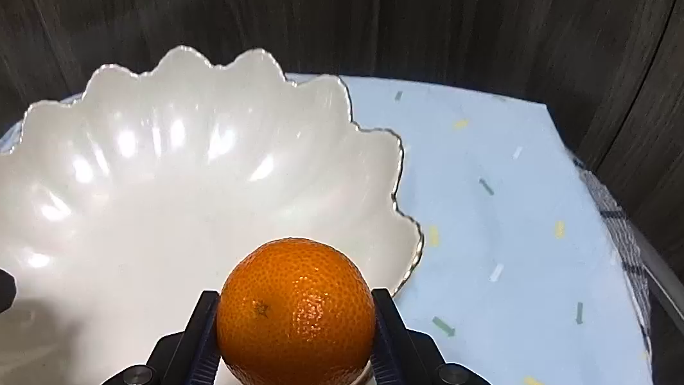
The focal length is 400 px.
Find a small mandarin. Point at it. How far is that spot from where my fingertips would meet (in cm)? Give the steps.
Where the fingertips would meet: at (296, 305), depth ≈ 12.9 cm
Small mandarin: at (296, 317), depth ≈ 9.1 cm
Forward = object depth - fingertip depth = 9.1 - 12.9 = -3.8 cm
Right of the fingertips ≈ 0.0 cm
Down from the fingertips ≈ -0.8 cm
Distance = √(forward² + right² + down²) = √((-3.8)² + 0.0² + (-0.8)²) = 3.9 cm
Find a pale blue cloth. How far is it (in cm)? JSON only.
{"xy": [521, 291], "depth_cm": 21.0}
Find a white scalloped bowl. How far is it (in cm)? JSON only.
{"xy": [128, 198], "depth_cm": 27.0}
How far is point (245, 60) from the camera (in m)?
0.27
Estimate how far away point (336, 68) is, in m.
0.59
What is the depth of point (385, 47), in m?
0.57
